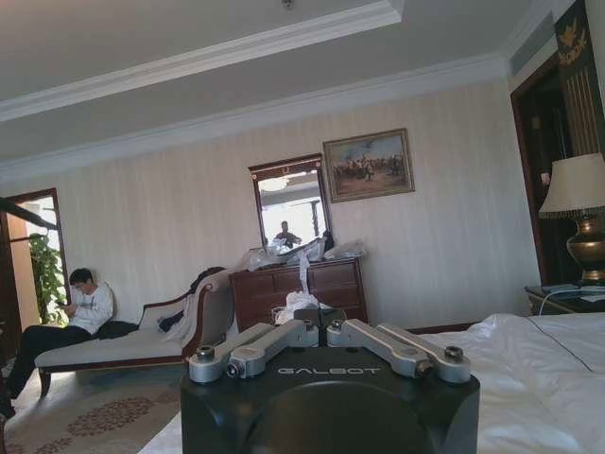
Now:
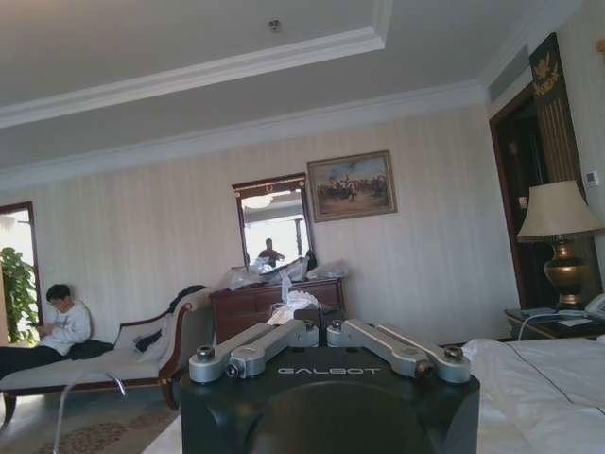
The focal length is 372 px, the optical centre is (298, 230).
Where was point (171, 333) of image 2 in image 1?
[193, 313]
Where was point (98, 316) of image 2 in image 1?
[122, 297]
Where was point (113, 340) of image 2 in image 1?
[138, 321]
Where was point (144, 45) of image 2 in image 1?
[158, 28]
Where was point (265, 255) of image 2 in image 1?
[282, 237]
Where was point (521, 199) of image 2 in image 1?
[543, 174]
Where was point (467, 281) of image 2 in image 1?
[486, 259]
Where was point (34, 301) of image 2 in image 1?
[62, 284]
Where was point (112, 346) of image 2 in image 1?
[137, 326]
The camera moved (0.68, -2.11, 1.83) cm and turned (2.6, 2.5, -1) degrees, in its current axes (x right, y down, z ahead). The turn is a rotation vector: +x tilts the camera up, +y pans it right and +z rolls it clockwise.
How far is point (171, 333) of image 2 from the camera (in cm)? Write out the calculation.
Match in image 1: (193, 313)
Lens distortion: small
Corrected for the turn = (193, 313) rotated by (-2.6, -2.5, 1) degrees = (172, 330)
Shift in y = 330 - 333 = -3 px, too small to triangulate
Estimated depth ≈ 307.8 cm
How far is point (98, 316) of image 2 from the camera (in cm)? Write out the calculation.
Match in image 1: (122, 297)
Lens distortion: small
Corrected for the turn = (122, 297) rotated by (-2.6, -2.5, 1) degrees = (99, 313)
Shift in y = 313 - 316 = -3 px, too small to triangulate
Estimated depth ≈ 397.5 cm
